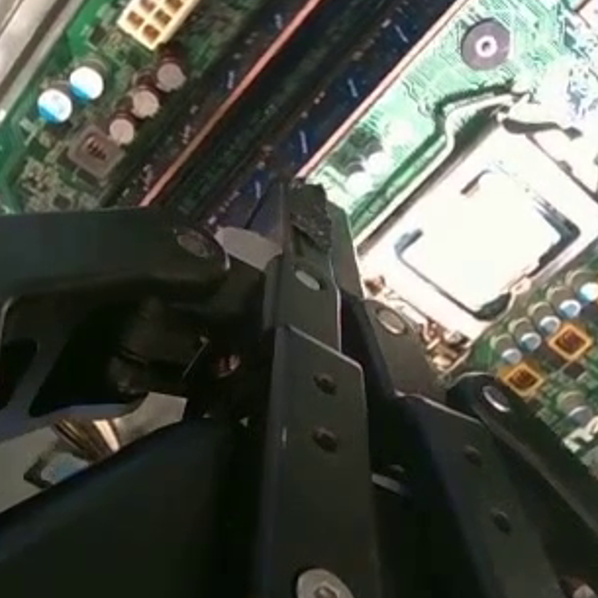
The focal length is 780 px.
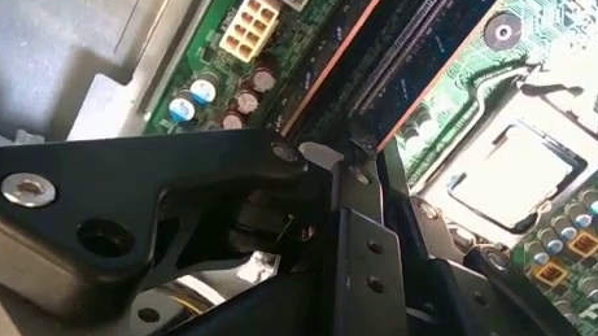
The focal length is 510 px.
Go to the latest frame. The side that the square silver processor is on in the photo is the right.
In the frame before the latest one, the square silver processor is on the right.
